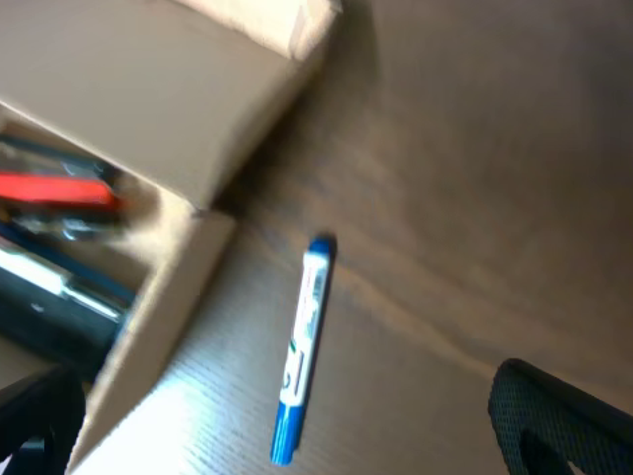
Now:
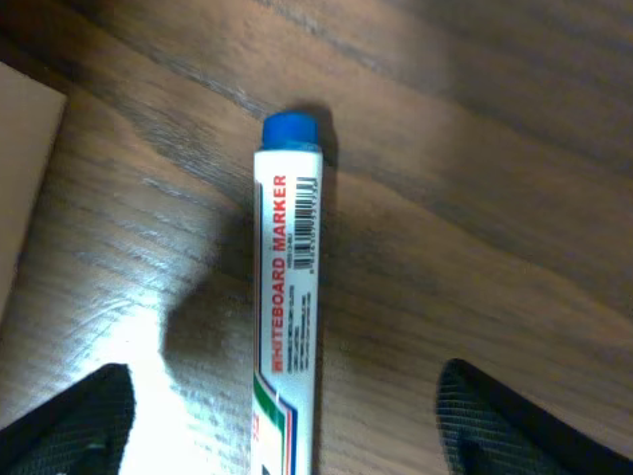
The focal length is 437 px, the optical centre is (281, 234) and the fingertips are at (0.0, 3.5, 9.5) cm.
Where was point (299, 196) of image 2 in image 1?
[317, 274]
